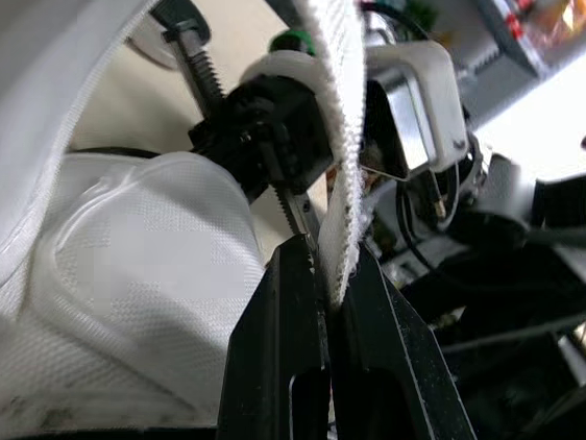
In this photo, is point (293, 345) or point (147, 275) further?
point (147, 275)

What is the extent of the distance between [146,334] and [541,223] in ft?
1.048

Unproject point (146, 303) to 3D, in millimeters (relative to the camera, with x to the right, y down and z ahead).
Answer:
(-33, 19, 92)

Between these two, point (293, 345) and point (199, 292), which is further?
point (199, 292)

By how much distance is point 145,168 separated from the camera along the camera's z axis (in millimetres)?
125

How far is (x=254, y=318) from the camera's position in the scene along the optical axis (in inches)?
2.63

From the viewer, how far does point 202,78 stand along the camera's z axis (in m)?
0.170

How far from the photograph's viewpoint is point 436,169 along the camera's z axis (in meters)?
0.152

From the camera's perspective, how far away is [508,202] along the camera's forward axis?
311 millimetres

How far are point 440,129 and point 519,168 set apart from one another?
0.728 ft

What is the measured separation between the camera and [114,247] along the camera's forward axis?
0.317 feet

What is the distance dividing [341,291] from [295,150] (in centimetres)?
11.0

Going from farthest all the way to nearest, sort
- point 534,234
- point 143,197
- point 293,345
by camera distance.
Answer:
point 534,234 > point 143,197 > point 293,345

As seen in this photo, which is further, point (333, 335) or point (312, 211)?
point (312, 211)

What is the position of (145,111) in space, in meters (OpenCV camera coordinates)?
(-0.091, -0.067, 0.248)

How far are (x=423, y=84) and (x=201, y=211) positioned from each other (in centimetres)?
8.4

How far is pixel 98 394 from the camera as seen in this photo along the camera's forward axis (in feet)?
0.260

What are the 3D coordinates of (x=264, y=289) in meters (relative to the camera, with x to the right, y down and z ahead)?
(-0.005, 0.012, 0.071)

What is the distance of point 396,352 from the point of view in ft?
0.200

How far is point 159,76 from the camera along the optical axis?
0.278m

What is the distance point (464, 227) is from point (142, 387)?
0.982 ft

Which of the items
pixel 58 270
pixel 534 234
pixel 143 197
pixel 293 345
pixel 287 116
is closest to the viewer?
pixel 293 345

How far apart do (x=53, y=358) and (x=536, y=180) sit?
13.86 inches
